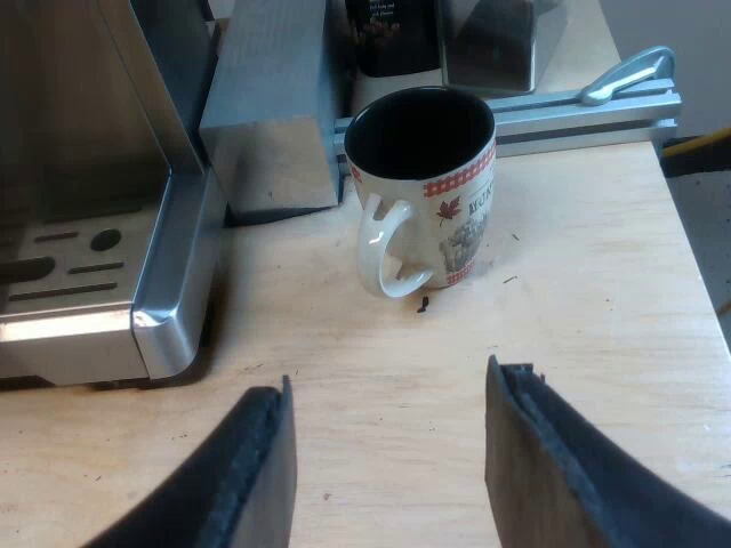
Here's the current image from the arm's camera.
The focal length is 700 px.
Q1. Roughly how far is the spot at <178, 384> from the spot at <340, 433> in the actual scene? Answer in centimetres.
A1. 11.2 cm

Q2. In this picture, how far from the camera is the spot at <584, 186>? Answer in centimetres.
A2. 48.1 cm

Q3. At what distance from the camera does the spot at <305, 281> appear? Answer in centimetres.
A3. 46.7 cm

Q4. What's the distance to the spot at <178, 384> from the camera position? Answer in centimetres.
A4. 42.7 cm

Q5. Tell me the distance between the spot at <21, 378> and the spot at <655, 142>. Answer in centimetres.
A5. 45.7 cm

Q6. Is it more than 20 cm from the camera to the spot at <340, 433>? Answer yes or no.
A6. yes

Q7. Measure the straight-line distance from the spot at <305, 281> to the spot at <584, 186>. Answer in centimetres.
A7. 20.1 cm

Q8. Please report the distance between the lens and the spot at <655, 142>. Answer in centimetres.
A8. 49.8 cm

